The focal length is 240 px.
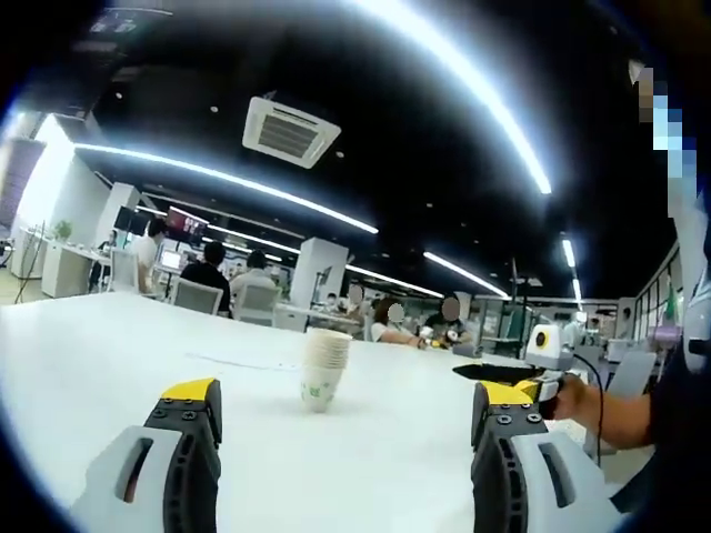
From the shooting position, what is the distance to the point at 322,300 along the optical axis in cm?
468.0

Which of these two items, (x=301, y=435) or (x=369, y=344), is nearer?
(x=301, y=435)

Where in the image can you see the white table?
[100, 355]

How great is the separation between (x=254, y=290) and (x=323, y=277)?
236.4 centimetres

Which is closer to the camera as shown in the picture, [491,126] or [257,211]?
[491,126]

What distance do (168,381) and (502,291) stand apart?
6.246m

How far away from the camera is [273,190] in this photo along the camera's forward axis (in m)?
3.709

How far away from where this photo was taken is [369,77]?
1388 millimetres

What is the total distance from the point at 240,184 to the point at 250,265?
259.8 centimetres

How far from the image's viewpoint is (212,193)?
14.985 feet

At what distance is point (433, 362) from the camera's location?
970 millimetres

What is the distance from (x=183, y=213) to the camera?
2364 millimetres

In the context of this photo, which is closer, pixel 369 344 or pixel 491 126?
pixel 369 344

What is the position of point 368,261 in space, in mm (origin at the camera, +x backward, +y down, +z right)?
(-5963, -441, 404)

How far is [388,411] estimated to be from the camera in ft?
1.232

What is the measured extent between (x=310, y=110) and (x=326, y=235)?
413.5cm

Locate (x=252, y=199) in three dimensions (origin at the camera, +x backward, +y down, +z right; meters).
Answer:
(-4.603, -1.729, -2.161)

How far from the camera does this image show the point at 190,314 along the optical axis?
0.787m
